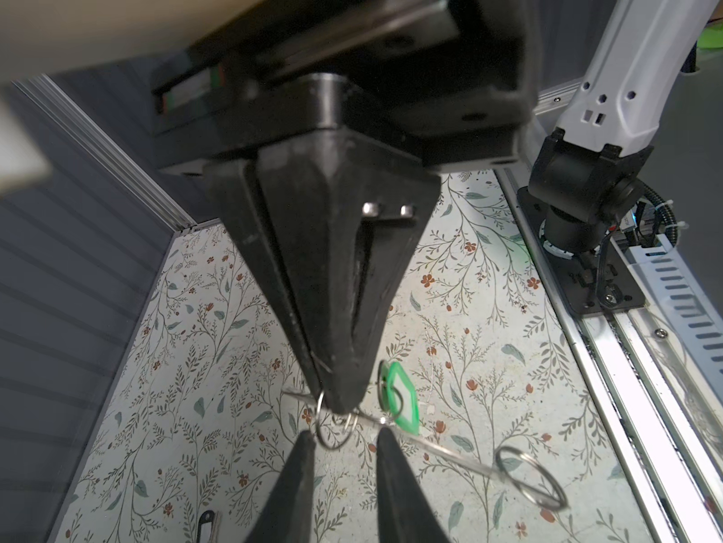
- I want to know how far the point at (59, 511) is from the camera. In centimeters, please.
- 44.5 cm
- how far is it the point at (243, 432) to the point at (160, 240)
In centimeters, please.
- 53.1 cm
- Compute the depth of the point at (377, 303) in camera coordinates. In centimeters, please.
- 10.3 cm
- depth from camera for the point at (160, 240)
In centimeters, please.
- 71.4 cm
